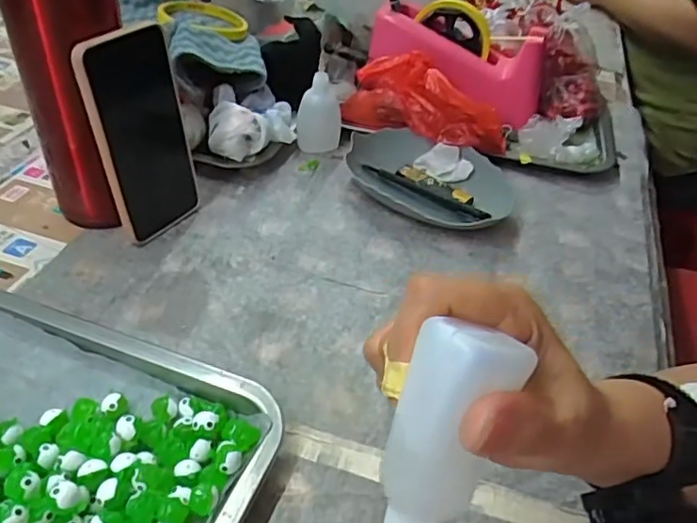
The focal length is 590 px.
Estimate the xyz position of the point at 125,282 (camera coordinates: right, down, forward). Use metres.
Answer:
(-0.172, 0.016, 0.455)

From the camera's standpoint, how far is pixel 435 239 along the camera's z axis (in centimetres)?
51.8

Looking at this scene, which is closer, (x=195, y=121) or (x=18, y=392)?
(x=18, y=392)

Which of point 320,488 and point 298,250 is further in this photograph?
point 298,250

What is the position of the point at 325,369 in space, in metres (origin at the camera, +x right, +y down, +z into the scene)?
(-0.016, 0.074, 0.408)

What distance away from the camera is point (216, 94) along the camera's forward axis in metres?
0.56

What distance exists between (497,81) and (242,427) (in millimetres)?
478

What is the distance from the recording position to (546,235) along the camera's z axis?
0.53 meters

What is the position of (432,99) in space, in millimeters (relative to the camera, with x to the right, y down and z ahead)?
(82, -158, 579)

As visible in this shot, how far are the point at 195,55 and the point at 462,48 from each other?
0.28m

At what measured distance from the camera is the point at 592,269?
0.50 meters

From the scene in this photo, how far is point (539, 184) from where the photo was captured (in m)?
0.59

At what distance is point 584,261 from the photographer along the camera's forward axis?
50.8cm

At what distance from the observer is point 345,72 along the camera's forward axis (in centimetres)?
66.7

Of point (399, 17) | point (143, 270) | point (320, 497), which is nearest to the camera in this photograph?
point (320, 497)

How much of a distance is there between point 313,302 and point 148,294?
12.5 cm

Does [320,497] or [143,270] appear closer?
[320,497]

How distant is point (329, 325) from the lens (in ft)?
1.44

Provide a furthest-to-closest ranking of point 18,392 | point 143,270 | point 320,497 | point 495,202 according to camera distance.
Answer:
point 495,202
point 143,270
point 18,392
point 320,497

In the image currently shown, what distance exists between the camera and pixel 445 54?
644 mm

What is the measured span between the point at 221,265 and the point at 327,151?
198 mm

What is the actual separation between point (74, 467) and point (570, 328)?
1.138 ft

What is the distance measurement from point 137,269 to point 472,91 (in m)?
0.42
